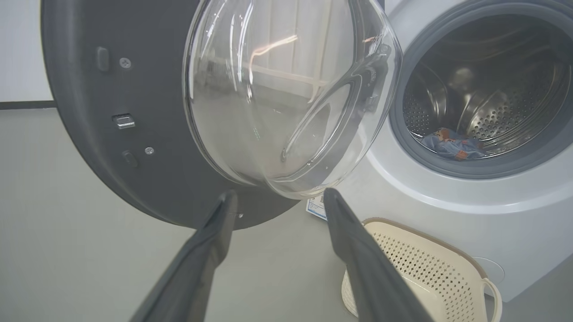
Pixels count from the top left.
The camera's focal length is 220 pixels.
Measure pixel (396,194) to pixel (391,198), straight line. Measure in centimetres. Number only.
2.1

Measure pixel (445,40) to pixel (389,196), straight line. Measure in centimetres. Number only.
36.6

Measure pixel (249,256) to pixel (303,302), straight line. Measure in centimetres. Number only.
17.0

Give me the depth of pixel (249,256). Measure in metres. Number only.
0.562

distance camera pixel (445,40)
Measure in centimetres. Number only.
38.5

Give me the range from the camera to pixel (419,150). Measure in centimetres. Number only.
49.1

